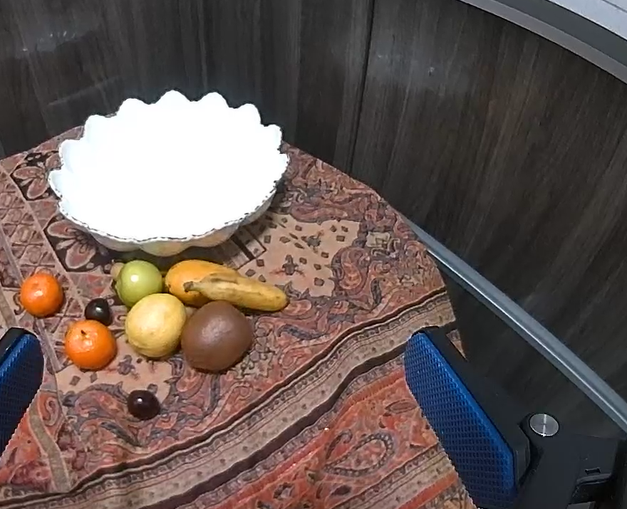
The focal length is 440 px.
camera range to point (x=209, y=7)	67 cm
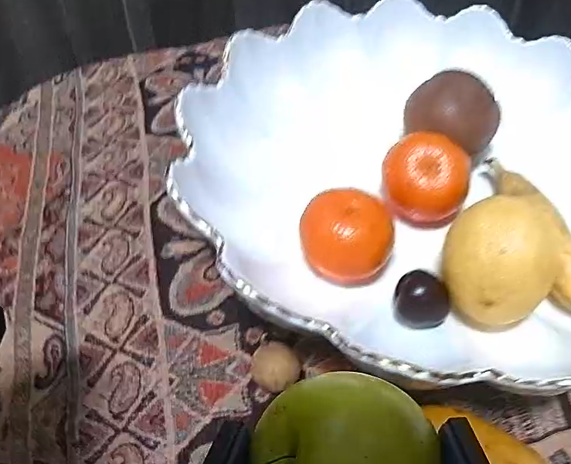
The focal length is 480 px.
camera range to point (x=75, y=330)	23 cm
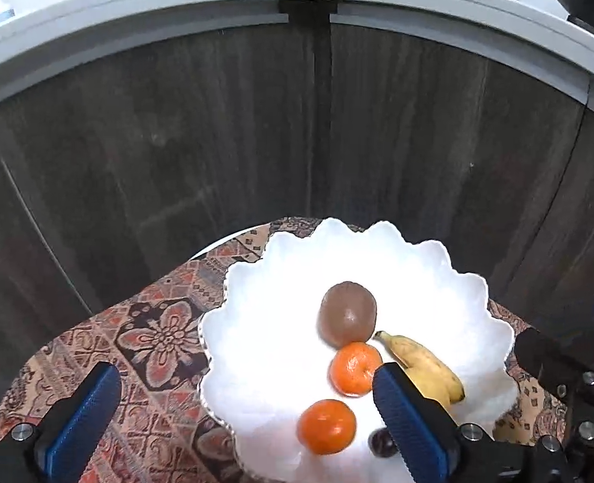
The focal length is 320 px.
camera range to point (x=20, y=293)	29 cm
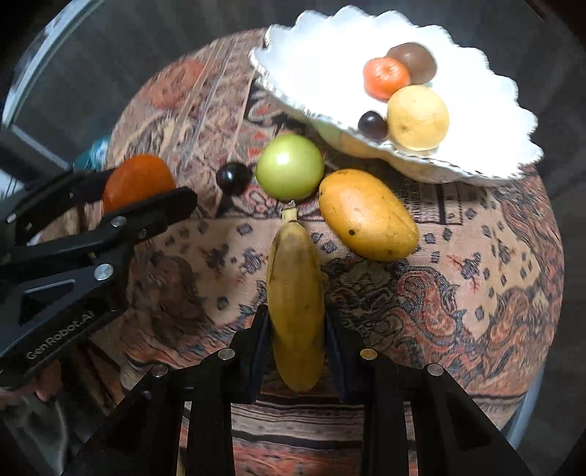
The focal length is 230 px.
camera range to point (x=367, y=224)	13 cm
